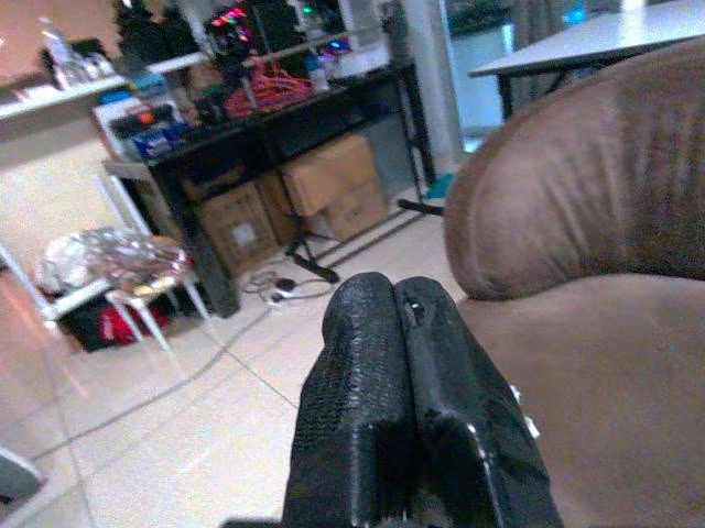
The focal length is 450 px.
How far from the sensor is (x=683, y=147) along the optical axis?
2.384 feet

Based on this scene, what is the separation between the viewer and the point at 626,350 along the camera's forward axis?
0.634 metres

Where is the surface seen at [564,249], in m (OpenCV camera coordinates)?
(0.380, -0.025, 0.829)

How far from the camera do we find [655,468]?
487mm

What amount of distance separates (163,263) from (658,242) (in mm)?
1552

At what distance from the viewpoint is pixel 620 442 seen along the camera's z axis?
0.520m

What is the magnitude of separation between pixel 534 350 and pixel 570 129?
408mm

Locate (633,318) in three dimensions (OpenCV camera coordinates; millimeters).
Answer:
(427, 87, 696)

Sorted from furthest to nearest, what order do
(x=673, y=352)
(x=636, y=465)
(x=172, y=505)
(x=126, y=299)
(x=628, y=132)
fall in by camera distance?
(x=126, y=299) → (x=172, y=505) → (x=628, y=132) → (x=673, y=352) → (x=636, y=465)

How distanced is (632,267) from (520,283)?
0.690 ft

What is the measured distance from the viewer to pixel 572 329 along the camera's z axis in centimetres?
70.7

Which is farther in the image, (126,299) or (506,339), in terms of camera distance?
(126,299)

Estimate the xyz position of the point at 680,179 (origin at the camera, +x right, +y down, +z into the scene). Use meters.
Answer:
(0.527, -0.136, 0.734)

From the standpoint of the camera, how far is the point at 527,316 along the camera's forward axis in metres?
0.775

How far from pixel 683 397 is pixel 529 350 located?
0.198 metres

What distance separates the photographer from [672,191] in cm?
74.4

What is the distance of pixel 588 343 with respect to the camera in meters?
0.667

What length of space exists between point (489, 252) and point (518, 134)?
224 mm

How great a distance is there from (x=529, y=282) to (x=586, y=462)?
374mm

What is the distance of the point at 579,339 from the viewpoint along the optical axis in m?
0.680

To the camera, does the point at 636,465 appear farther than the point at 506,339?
No

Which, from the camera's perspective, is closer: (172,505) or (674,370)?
(674,370)

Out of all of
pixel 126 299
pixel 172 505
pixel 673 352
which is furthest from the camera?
pixel 126 299
